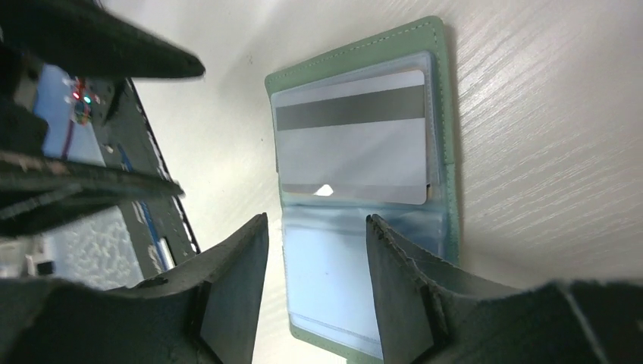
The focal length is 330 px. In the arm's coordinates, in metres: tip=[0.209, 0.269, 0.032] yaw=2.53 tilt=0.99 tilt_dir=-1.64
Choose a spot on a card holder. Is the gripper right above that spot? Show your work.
Card holder: pixel (331, 311)
Where the gripper would land: (340, 213)
Gap right in the image ≈ -0.007 m
Gap up in the image ≈ -0.054 m
Image right, in the arm's axes = (cos(yaw), sin(yaw)) = (cos(2.53), sin(2.53)) = (-0.819, 0.574)
Image up, in the arm's axes = (-sin(yaw), cos(yaw)) = (-0.574, -0.819)
Move = gap right × image right + gap up × image up = -0.007 × (-0.819, 0.574) + (-0.054) × (-0.574, -0.819) = (0.037, 0.040) m
Goal = tip + move = (0.209, 0.269) + (0.037, 0.040) = (0.246, 0.309) m
Length of the move = √(0.037² + 0.040²) = 0.054 m
Lined up (within 0.02 m)? 0.054 ≥ 0.02, so no
